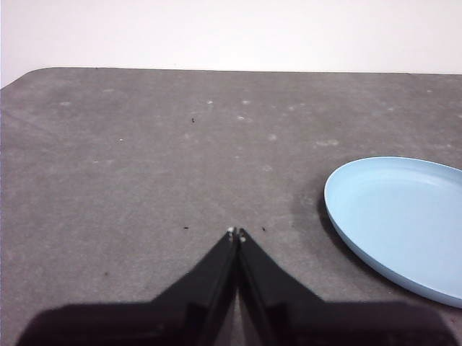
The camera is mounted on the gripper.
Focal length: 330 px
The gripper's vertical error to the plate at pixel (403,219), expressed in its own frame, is 8.7 cm down.
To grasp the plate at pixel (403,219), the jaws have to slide right.
